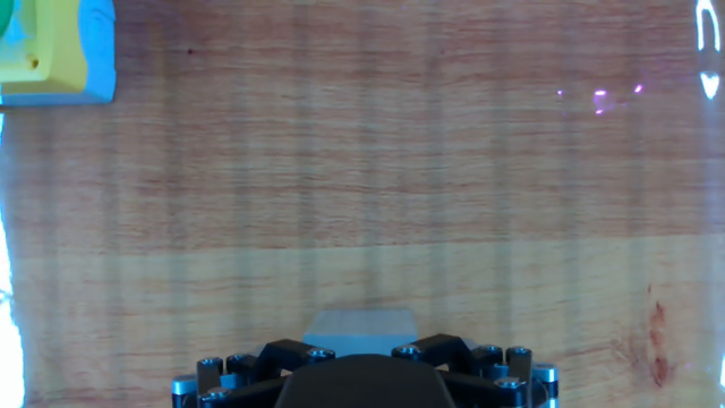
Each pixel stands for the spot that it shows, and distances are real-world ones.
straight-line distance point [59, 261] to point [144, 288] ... 5.6cm
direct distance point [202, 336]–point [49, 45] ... 18.1cm
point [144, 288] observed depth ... 32.0cm
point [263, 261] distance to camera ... 31.8cm
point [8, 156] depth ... 32.1cm
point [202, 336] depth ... 32.0cm
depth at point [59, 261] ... 32.1cm
